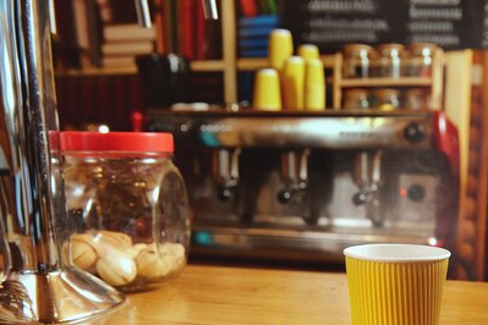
Estimate the glass jar located at (x=125, y=207)'s real width, not how big it looks in the image.
=> ~20.0 cm
Which one is less deep in the scene, the yellow paper cup located at (x=395, y=306) or the glass jar located at (x=125, y=207)?
=> the yellow paper cup
